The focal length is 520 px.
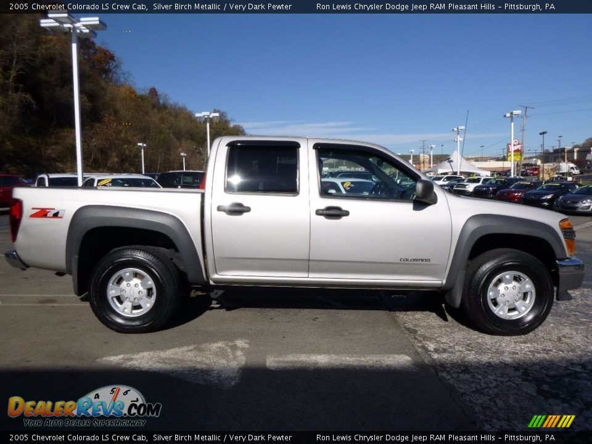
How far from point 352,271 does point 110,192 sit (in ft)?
8.28

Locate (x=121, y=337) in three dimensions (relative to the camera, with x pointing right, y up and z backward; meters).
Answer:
(-1.72, -1.14, -5.11)

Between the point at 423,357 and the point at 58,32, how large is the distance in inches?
610

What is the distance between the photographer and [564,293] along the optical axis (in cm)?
528

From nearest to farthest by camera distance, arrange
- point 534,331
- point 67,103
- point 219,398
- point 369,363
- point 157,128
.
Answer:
point 219,398, point 369,363, point 534,331, point 67,103, point 157,128

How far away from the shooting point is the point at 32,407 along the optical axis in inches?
144

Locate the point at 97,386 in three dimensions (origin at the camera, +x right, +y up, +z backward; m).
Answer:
(-1.52, -1.25, -3.96)

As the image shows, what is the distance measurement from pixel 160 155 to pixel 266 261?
52.5 meters

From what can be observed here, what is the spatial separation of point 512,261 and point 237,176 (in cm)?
282

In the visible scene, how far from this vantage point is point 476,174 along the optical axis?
6475 cm

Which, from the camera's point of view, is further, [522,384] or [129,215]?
[129,215]

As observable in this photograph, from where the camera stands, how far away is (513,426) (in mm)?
3447

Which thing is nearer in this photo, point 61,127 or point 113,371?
point 113,371

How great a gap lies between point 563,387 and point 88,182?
15708mm

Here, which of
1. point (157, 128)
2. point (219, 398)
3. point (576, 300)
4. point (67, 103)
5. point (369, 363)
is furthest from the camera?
point (157, 128)

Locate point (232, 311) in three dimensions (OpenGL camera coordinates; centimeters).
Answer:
(-74, -105, -608)

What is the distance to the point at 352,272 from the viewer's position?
509 centimetres

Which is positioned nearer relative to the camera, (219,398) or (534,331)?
(219,398)

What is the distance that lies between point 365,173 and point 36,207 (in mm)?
3309

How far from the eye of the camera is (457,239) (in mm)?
5008

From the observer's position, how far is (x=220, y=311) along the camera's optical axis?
6098 millimetres

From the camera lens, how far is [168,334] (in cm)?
523
